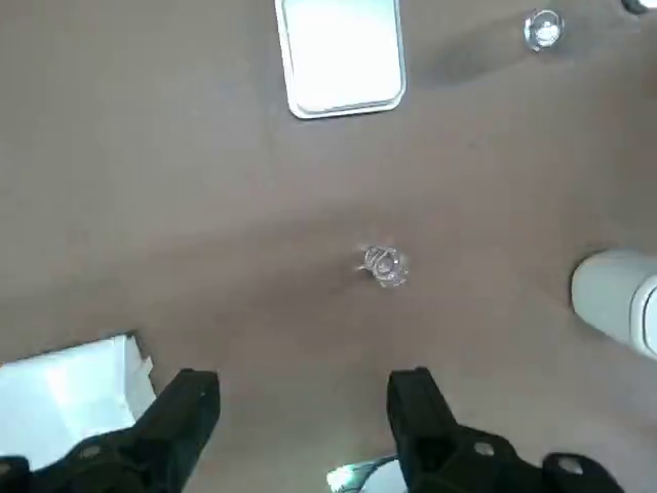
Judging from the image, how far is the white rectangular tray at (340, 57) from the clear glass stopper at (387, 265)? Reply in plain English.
Roughly 0.289 meters.
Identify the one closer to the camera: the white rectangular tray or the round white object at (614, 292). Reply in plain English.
The white rectangular tray is in front.
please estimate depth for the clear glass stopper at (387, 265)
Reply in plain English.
0.589 meters from the camera.
